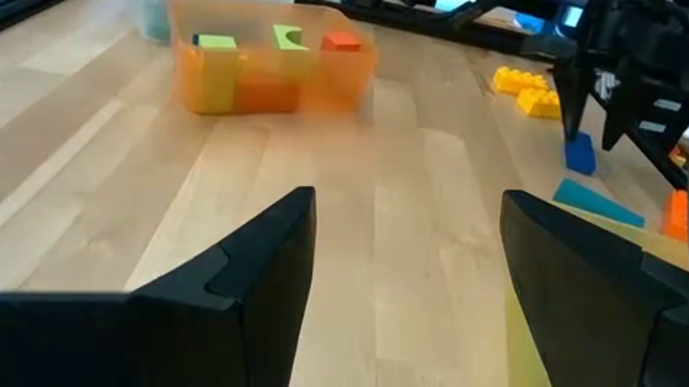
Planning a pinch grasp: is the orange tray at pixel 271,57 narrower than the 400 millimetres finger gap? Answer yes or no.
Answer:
yes
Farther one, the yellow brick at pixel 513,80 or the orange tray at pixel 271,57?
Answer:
the yellow brick
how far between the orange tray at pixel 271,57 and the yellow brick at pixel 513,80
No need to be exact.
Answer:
343 millimetres
